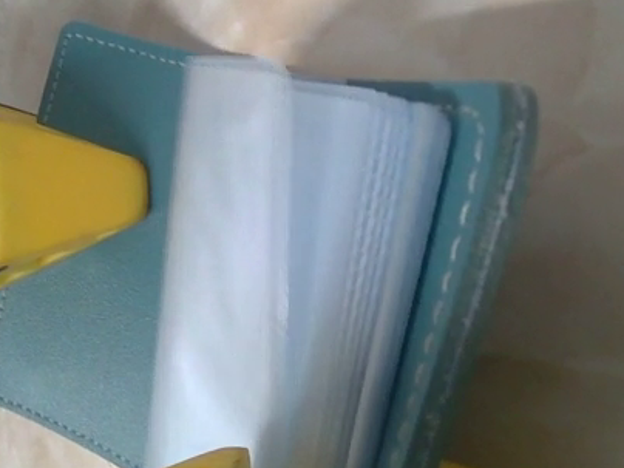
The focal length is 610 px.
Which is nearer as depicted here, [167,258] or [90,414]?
[167,258]

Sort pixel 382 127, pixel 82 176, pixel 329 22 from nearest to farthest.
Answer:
pixel 382 127
pixel 329 22
pixel 82 176

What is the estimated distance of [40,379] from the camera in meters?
0.158

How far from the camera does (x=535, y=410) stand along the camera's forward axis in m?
0.083

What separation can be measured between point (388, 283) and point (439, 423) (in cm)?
1.6

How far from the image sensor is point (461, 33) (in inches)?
3.74

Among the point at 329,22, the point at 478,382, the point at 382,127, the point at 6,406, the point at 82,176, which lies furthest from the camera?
the point at 6,406

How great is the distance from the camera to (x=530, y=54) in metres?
0.086

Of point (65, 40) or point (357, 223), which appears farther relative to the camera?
point (65, 40)

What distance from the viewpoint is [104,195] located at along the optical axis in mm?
141

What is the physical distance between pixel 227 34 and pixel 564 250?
0.314 ft

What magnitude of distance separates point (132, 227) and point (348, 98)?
8.7 cm

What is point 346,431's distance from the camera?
0.071m

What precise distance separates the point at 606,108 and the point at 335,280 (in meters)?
0.041

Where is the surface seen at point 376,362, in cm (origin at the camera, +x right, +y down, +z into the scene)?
(0.7, 1.4, 6.8)

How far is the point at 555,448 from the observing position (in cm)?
8.0

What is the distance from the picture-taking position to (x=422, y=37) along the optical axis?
101mm

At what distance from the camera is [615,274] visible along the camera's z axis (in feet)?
0.249

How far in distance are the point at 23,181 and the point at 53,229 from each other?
0.012 meters

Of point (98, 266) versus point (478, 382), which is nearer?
point (478, 382)

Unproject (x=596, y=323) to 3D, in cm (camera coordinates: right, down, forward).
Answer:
(3.6, 1.2, 7.7)

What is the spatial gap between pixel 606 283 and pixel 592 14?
3.5 centimetres

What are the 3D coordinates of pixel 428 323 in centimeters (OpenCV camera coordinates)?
(1.2, 0.9, 6.4)
